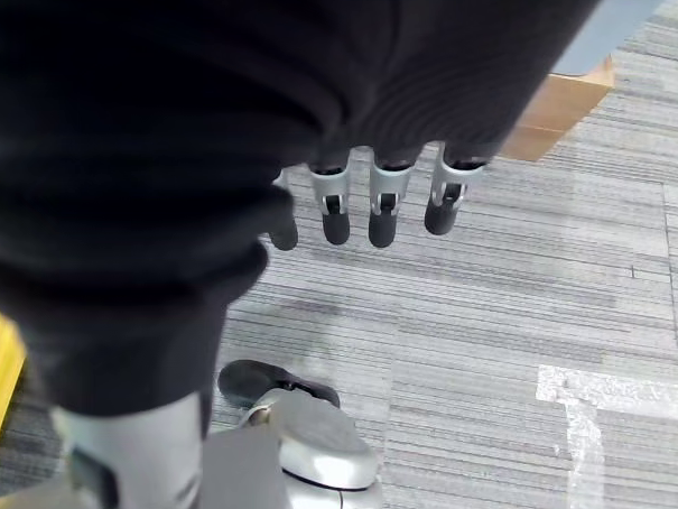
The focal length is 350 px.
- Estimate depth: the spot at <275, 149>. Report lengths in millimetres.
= 73
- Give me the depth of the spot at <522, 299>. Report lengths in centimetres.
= 54.8
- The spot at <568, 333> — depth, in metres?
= 0.534
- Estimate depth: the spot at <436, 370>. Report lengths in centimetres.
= 50.7
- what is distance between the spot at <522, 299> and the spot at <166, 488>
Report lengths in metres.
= 0.561
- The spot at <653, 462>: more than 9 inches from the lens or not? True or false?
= True.
